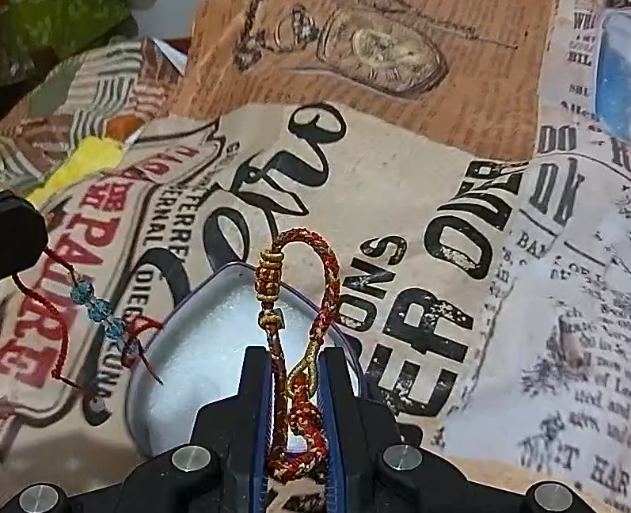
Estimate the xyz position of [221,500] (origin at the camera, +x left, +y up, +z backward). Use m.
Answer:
(0.015, -0.040, -0.071)

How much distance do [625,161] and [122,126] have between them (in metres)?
0.77

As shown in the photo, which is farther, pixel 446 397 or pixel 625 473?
pixel 446 397

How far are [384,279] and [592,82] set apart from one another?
14.57 inches

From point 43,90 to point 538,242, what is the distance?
3.494ft

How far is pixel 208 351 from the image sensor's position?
0.706ft

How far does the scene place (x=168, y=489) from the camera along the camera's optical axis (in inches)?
2.72

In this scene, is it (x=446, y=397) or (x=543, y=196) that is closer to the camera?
(x=446, y=397)

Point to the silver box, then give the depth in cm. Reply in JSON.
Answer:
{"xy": [214, 346], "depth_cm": 21.6}

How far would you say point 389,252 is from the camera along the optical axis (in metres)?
0.24

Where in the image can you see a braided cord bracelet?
(302, 275)

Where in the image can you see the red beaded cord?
(88, 310)

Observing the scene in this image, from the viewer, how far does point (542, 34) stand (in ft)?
1.55

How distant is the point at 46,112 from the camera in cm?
89.4

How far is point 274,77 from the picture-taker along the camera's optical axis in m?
0.40

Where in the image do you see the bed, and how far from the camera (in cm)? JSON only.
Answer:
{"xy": [579, 275], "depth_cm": 24.7}

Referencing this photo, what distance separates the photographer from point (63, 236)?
28.0 cm

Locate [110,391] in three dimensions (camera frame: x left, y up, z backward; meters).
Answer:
(0.104, -0.070, -0.228)

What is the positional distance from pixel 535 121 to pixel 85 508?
0.39 m

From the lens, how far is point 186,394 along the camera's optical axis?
0.20 m

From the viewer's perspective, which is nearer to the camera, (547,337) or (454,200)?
(547,337)
